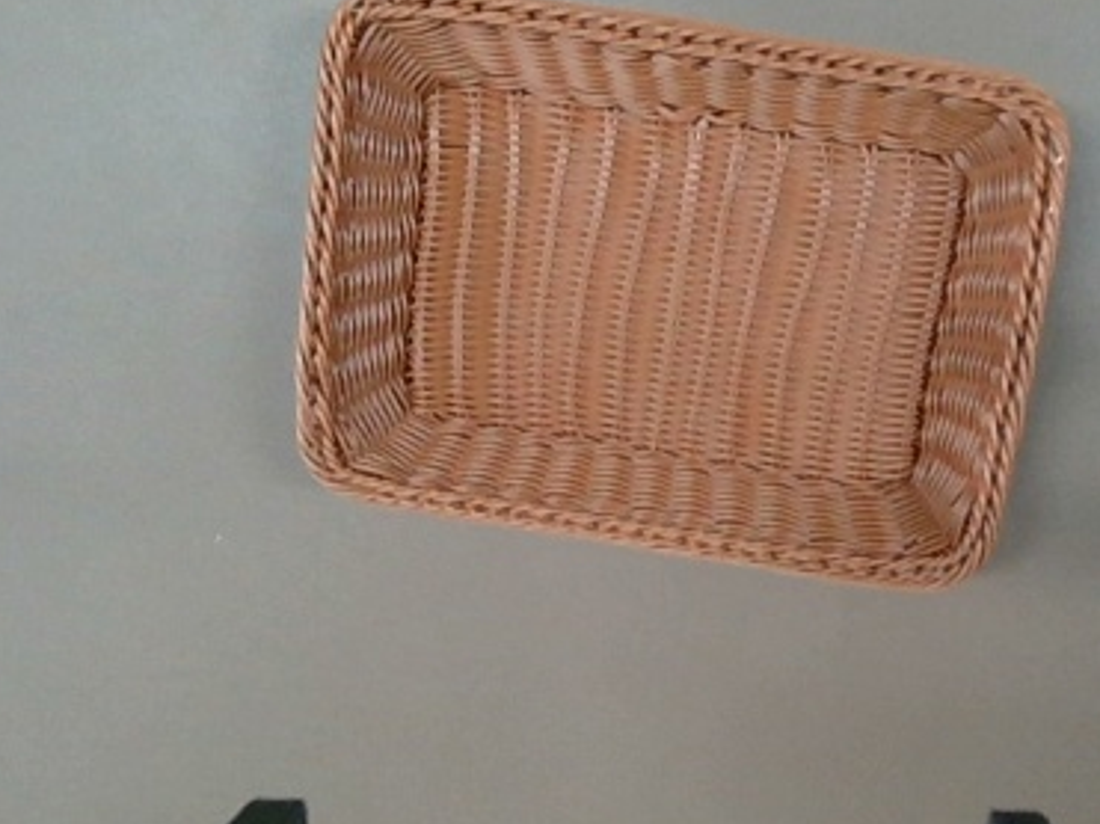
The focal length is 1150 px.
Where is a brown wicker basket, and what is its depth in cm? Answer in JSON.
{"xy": [674, 286], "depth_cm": 59.6}
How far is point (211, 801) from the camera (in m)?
0.668
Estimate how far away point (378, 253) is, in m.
0.575
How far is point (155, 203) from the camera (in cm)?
60.0
